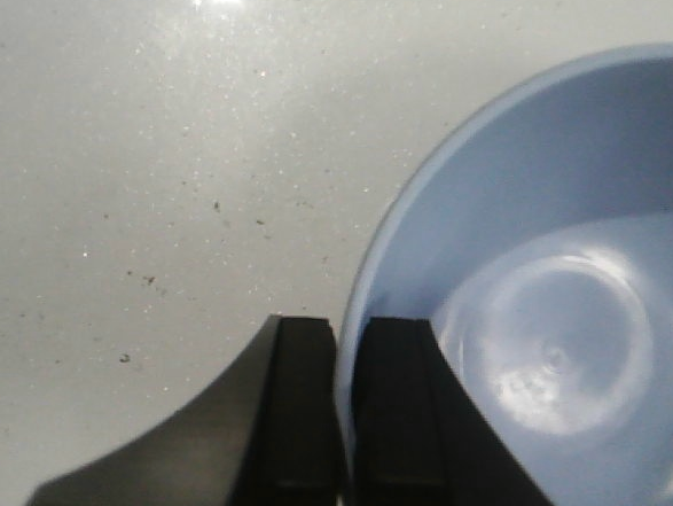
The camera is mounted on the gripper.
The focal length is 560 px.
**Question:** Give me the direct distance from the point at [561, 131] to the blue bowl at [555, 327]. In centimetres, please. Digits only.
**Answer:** 5.7

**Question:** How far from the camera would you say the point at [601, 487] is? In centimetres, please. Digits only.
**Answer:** 15.4

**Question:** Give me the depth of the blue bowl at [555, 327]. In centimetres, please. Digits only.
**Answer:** 15.6

